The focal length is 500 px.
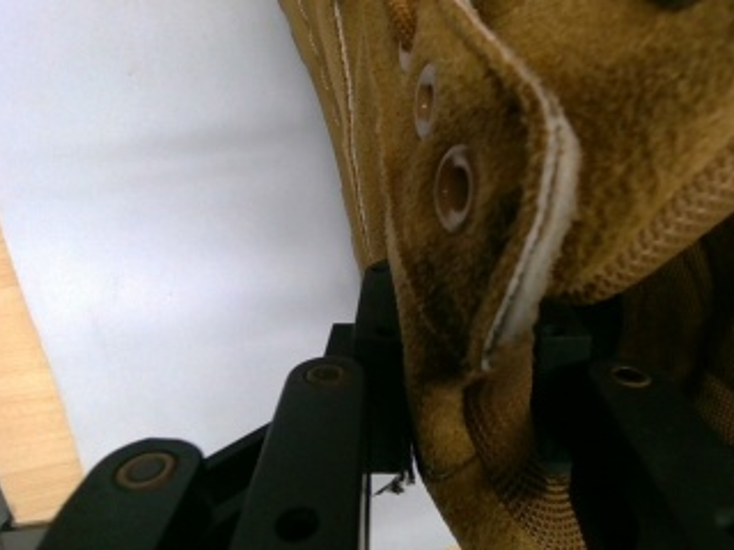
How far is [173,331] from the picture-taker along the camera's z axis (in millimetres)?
201

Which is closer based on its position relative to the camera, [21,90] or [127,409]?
[21,90]

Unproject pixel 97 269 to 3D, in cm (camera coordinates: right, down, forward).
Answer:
(-9.9, -0.2, 19.2)

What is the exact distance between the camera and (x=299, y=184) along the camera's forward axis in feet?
0.625

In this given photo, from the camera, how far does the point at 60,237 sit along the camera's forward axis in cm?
18.8

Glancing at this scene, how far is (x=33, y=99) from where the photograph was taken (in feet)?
0.576

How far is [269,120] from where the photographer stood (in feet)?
0.602

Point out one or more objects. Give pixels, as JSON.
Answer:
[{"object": "tan boot", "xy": [563, 173]}]

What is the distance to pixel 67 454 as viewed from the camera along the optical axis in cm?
22.2

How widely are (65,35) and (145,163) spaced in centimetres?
4.6

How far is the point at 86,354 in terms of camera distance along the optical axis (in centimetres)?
20.0

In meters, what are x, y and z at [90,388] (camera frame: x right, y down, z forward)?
(-0.108, 0.045, 0.204)

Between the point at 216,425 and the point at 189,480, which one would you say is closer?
the point at 189,480

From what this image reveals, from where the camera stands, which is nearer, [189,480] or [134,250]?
[189,480]

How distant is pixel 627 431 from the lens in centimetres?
5.9

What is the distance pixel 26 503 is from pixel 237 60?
0.212m

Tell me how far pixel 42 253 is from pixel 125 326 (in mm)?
38

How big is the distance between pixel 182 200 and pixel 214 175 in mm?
15
